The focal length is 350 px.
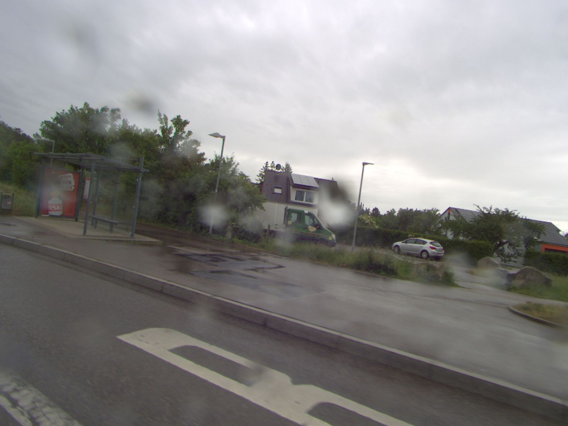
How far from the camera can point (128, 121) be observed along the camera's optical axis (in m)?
45.4

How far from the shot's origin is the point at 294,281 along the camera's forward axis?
294 inches

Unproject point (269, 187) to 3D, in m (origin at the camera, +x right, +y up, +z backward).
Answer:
(-1.72, 2.95, -42.51)

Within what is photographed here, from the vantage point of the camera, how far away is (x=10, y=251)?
7811 millimetres

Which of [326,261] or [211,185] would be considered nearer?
[326,261]

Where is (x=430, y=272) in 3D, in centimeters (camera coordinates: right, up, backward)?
(458, -180, -1069)

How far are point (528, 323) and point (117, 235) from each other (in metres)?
11.6

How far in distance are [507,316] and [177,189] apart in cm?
1531

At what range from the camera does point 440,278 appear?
10.5 m

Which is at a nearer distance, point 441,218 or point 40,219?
point 40,219

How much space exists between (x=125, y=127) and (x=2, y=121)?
13.8 meters

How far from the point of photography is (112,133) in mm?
36660

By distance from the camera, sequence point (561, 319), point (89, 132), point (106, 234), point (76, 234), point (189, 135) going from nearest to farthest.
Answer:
1. point (561, 319)
2. point (76, 234)
3. point (106, 234)
4. point (189, 135)
5. point (89, 132)

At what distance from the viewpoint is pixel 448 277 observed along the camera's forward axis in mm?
10741

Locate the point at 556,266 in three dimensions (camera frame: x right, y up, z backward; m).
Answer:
(21.17, -3.98, -26.20)

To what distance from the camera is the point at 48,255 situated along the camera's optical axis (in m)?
7.86

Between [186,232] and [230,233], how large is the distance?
2548 millimetres

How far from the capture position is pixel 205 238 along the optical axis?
16.2 m

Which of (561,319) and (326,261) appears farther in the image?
(326,261)

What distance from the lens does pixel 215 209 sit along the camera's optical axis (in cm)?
1666

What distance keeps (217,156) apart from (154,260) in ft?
35.3

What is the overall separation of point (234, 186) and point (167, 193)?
372cm

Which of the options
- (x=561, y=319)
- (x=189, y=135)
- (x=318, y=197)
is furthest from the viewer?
(x=318, y=197)
